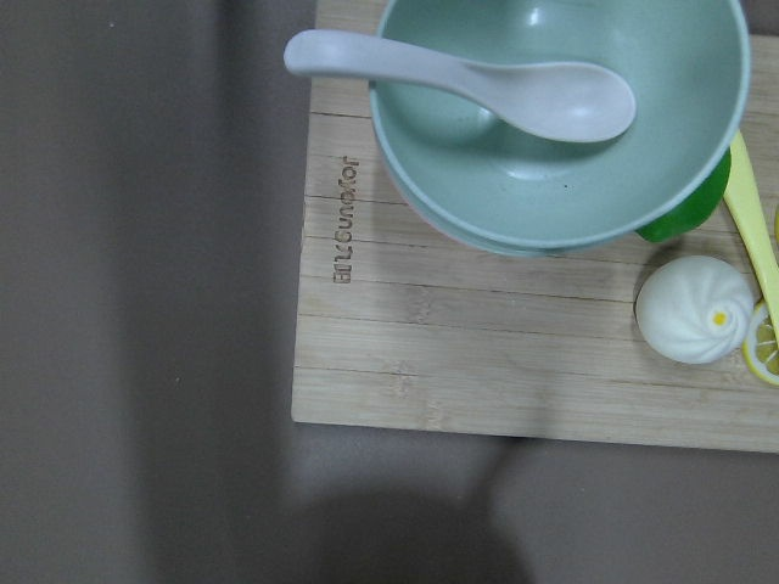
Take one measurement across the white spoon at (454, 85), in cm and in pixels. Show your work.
Real size ~ 14.9 cm
Edge pixels: (286, 64), (634, 109)
Apparent size = sqrt((634 - 286)**2 + (109 - 64)**2) = 351 px
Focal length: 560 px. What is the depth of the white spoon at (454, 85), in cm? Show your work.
Depth = focal length * real size / apparent size = 560 * 14.9 / 351 = 23.8 cm
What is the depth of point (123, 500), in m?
0.345
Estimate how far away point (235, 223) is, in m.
0.324
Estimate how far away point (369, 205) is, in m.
0.314
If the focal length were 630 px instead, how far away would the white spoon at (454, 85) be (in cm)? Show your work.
Depth = focal length * real size / apparent size = 630 * 14.9 / 351 = 26.7 cm
